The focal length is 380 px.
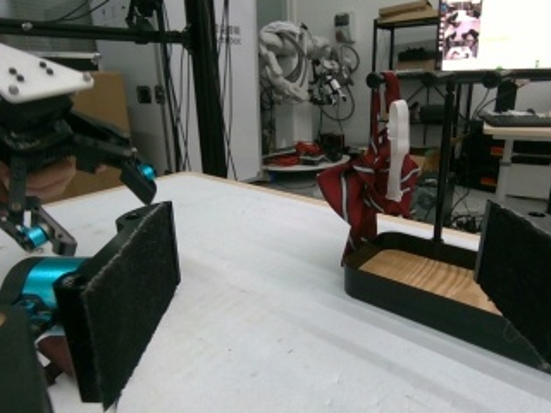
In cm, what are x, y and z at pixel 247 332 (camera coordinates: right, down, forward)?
(-2.2, 9.9, 29.4)

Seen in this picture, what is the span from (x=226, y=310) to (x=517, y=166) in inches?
66.71

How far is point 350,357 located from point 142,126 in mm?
2365

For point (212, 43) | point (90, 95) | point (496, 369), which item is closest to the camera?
point (496, 369)

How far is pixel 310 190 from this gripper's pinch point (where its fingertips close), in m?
2.65

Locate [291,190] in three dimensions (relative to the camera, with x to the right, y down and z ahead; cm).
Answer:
(12.3, -12.1, 276.5)

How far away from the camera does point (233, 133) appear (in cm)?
248.4

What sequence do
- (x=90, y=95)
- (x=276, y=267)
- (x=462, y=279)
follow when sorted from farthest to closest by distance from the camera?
(x=90, y=95)
(x=276, y=267)
(x=462, y=279)

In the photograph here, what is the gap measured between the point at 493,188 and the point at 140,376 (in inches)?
108.01

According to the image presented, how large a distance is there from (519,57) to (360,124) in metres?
1.99

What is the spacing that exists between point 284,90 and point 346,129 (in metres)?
0.90

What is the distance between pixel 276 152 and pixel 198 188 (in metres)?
2.46

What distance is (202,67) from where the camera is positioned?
4.768 ft

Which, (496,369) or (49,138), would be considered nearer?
(496,369)

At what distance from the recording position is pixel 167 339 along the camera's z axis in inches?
11.48

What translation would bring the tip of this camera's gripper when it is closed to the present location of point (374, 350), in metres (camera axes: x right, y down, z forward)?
(0.059, 0.098, 0.157)

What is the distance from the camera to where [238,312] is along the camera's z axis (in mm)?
321

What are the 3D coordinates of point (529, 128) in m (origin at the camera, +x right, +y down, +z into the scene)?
(0.866, -0.267, 1.237)

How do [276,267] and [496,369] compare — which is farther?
[276,267]

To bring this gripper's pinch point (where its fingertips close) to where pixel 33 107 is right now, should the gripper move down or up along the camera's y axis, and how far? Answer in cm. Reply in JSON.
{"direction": "up", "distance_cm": 7.9}

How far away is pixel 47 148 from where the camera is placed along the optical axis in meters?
0.30

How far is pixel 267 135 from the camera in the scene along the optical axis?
10.439 ft

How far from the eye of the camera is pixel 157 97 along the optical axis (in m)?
2.21

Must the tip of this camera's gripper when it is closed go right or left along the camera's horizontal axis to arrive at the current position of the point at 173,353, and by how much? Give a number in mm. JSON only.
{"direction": "left", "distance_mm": 88}

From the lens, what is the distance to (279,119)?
10.452 ft

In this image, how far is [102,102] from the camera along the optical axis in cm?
189.2

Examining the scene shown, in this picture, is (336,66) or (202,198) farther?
(336,66)
